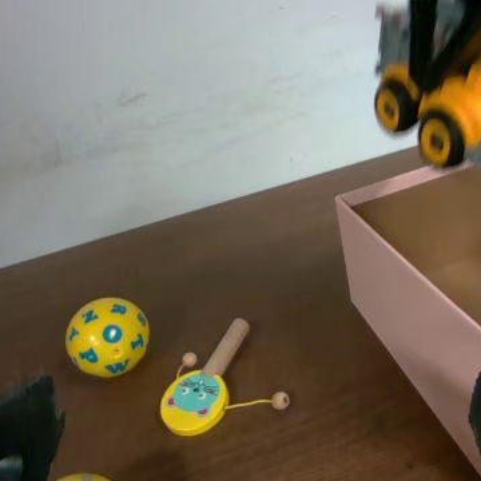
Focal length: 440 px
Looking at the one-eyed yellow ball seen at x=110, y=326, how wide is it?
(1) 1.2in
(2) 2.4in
2
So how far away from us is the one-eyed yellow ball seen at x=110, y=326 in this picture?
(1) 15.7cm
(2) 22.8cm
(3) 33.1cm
3
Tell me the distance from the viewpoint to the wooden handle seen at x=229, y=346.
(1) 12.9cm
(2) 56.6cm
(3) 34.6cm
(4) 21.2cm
3
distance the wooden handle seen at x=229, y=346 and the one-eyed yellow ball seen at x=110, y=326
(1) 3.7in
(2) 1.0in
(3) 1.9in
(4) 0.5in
1
